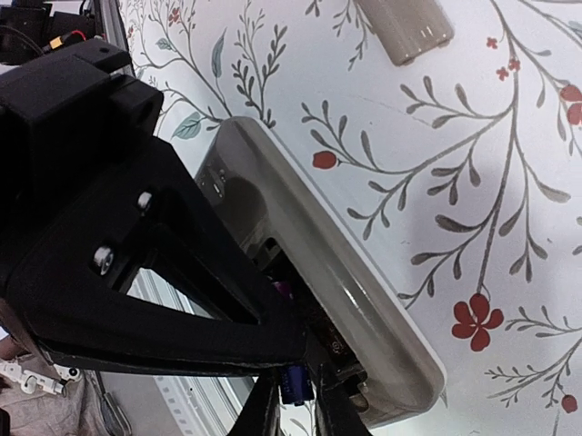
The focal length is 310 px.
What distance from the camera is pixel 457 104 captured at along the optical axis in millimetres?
81

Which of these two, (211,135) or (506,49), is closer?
(506,49)

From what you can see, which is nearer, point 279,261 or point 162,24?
point 279,261

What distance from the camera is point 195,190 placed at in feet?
0.303

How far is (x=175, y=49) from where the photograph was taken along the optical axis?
177 millimetres

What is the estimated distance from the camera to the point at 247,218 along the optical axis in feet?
0.366

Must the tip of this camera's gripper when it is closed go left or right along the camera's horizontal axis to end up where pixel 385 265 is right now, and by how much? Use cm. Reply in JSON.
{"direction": "right", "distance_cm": 3.0}

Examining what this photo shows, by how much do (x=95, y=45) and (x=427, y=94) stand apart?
0.326 ft

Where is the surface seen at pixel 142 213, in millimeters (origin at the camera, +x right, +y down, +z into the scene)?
(-40, 0, 77)

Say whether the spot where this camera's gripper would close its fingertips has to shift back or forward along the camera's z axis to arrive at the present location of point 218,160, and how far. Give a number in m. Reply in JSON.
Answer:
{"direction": "forward", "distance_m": 0.027}

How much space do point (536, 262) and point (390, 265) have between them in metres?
0.048

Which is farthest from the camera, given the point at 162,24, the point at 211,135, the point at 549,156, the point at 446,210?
the point at 162,24

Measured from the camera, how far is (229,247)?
9.2cm

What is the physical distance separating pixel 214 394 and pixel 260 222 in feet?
0.478

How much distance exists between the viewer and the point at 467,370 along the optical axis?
8.4 centimetres

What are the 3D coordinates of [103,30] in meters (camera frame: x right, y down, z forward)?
(-0.227, -0.222, 0.278)

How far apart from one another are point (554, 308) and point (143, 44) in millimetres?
301

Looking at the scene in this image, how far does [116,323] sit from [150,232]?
0.139 ft

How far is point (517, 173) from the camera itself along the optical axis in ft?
0.236

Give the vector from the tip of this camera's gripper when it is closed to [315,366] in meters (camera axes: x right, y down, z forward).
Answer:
(0.006, -0.004, -0.003)

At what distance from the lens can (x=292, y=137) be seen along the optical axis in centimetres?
12.2

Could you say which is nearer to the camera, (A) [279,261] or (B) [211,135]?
(A) [279,261]

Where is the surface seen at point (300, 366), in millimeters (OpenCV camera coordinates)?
(2, 46, 86)

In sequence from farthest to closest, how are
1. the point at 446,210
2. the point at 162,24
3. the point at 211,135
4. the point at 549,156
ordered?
the point at 162,24, the point at 211,135, the point at 446,210, the point at 549,156

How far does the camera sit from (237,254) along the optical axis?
9.2 centimetres

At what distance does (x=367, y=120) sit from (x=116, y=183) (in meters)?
0.081

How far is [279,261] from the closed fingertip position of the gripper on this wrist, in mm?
39
